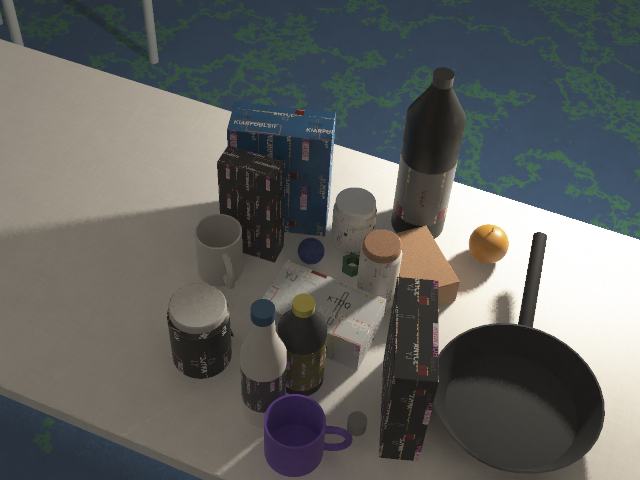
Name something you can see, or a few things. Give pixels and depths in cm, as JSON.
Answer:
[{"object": "bottle", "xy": [262, 364], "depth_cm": 114.4}]

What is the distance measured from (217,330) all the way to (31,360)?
292 millimetres

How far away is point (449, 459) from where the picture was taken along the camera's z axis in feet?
4.04

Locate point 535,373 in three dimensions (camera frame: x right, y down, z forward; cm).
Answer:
(31.4, 19.4, 132.6)

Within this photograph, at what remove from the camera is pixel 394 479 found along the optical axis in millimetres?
1210

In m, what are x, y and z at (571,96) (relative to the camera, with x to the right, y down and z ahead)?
(0.762, -0.435, 2.759)

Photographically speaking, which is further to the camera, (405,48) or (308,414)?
(405,48)

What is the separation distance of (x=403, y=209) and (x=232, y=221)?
274mm

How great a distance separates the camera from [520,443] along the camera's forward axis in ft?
4.10

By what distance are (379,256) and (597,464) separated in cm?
41.0

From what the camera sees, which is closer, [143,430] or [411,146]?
[143,430]

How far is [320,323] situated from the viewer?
1.20 meters

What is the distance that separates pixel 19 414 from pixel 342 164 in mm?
928

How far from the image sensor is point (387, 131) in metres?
2.62

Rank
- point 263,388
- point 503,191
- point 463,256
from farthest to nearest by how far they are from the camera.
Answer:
point 503,191, point 463,256, point 263,388

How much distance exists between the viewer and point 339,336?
4.211 feet

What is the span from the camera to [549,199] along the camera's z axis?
246.3 centimetres

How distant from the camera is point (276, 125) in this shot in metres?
1.35
